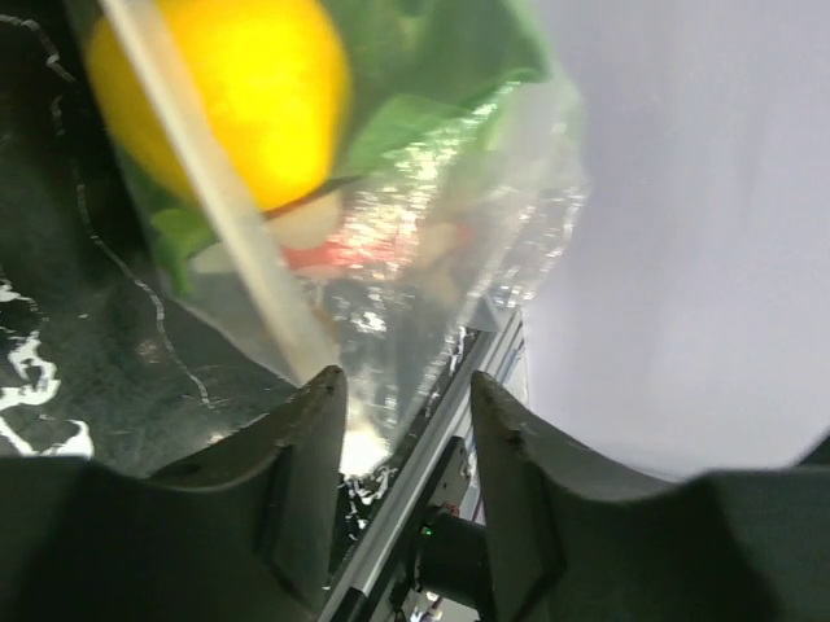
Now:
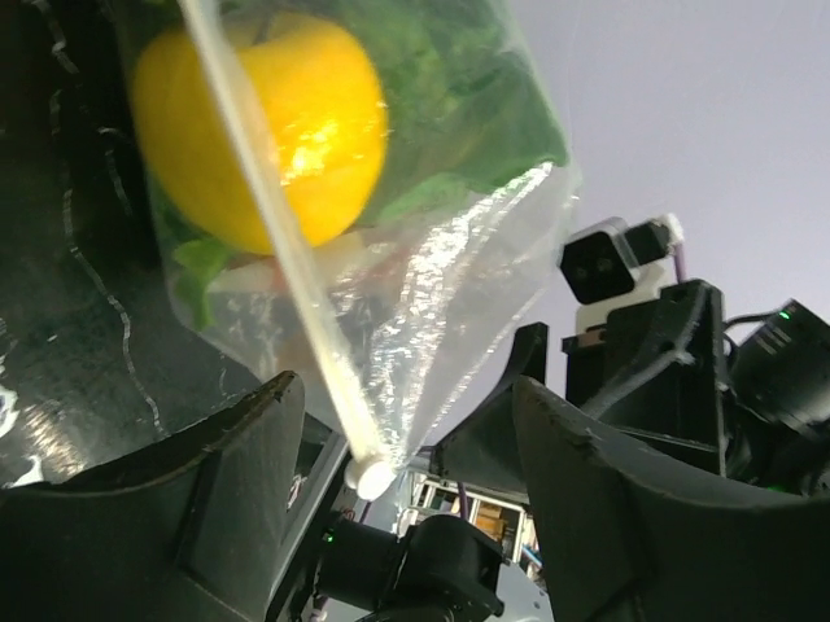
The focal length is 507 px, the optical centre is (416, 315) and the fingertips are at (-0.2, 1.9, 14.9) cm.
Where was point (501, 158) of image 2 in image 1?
[466, 80]
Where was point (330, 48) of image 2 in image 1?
out of view
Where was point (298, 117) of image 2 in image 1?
[220, 47]
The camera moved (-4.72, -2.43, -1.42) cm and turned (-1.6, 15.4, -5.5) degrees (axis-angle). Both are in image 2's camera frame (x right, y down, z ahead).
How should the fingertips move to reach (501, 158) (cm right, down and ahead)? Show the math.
In image 1: (466, 80)
Lens distortion: small
Corrected for the turn = (466, 80) rotated by (1.6, -15.4, 5.5) degrees = (352, 61)
Parallax in x = 352 − 501 = -149 px
Pixels from centre = 352 − 416 = -64 px
Depth = (focal length × move right − pixels from centre × move ahead) ÷ parallax = (507 × (-4.72) − (-64) × (-1.42)) ÷ (-149) = (-2393.04 − 90.88) ÷ (-149) = -2483.92 ÷ (-149) = 16.7 cm
Right of the camera = (x − centre x) × depth ÷ focal length = (501 − 416) × 16.7 ÷ 507 = 2.8 cm
Down from the camera = (y − centre y) × depth ÷ focal length = (158 − 315) × 16.7 ÷ 507 = -5.2 cm
From the fingertips = (right, down, depth) − fingertips = (2.8, -5.2, 16.7) − (-0.2, 1.9, 14.9) = (3.0, -7.1, 1.8) cm
If I closed now, would that point be between the fingertips? no
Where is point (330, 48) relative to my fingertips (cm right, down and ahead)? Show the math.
In image 1: out of view, so can't triangulate
Depth ≈ 14.0 cm
Right of the camera = (x − centre x) × depth ÷ focal length = (330 − 416) × 14.0 ÷ 507 = -2.4 cm
Down from the camera = (y − centre y) × depth ÷ focal length = (48 − 315) × 14.0 ÷ 507 = -7.4 cm
From the fingertips = (right, down, depth) − fingertips = (-2.4, -7.4, 14.0) − (-0.2, 1.9, 14.9) = (-2.2, -9.3, -0.9) cm
If I closed now, would that point be between the fingertips? no
